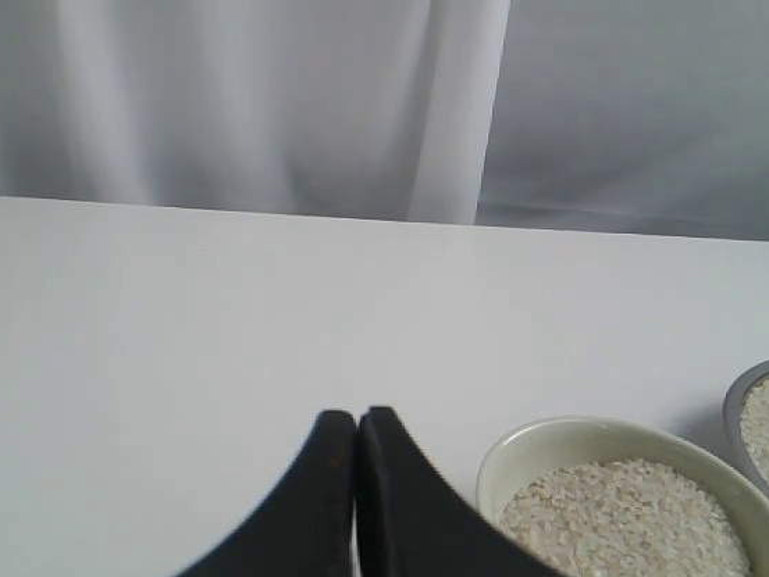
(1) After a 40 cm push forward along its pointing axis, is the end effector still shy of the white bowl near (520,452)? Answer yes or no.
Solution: No.
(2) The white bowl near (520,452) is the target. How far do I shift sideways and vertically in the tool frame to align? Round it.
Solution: Right 0.08 m, down 0.11 m.
